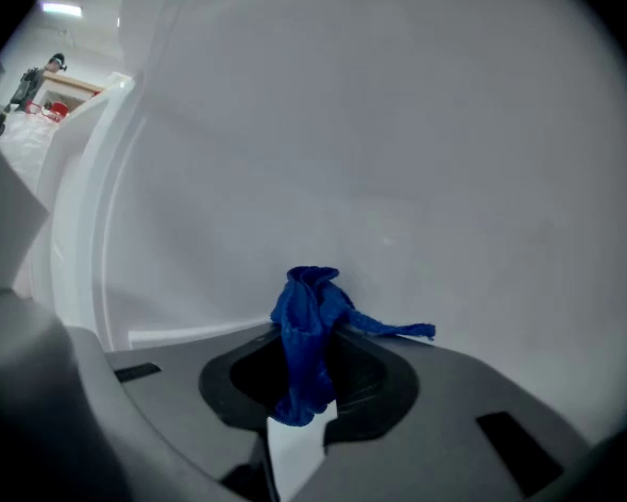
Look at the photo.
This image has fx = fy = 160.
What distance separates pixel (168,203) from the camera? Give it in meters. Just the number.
0.079
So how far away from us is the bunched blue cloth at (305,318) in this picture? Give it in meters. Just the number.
0.097
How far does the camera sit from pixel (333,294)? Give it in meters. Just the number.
0.106
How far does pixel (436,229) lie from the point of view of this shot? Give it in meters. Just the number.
0.093
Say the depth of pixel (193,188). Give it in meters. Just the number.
0.089
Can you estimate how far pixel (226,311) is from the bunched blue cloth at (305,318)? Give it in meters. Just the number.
0.070
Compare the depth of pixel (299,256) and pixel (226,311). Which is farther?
pixel (299,256)
